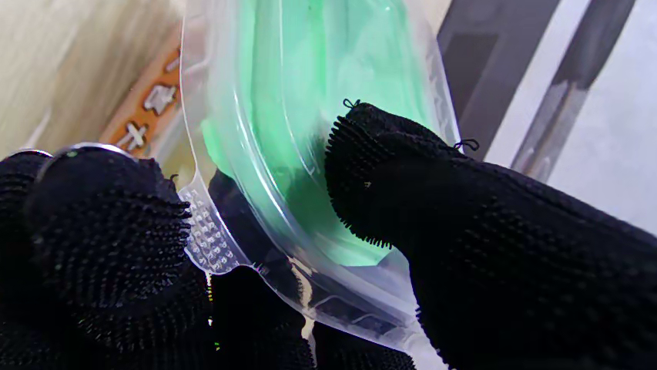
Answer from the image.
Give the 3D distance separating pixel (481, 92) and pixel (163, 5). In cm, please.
Approx. 38.0 centimeters.
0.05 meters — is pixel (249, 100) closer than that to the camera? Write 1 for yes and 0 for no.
0
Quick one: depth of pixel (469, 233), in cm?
Approx. 6.7 centimeters.
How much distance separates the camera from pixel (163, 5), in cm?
Approx. 19.8 centimeters.
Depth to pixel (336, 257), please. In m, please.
Approx. 0.114 meters.
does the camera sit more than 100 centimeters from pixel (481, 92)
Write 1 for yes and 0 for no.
0
